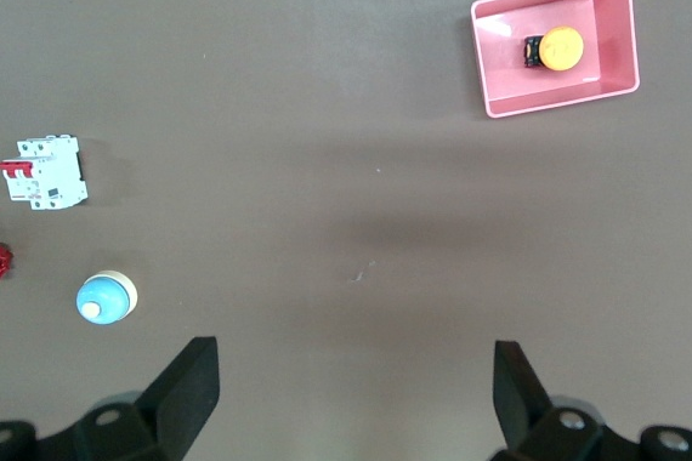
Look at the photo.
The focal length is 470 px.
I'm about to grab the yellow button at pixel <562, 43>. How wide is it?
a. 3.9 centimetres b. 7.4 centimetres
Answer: a. 3.9 centimetres
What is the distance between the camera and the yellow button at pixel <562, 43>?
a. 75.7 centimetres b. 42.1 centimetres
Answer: b. 42.1 centimetres
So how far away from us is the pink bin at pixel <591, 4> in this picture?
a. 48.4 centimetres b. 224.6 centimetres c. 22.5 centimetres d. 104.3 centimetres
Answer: a. 48.4 centimetres
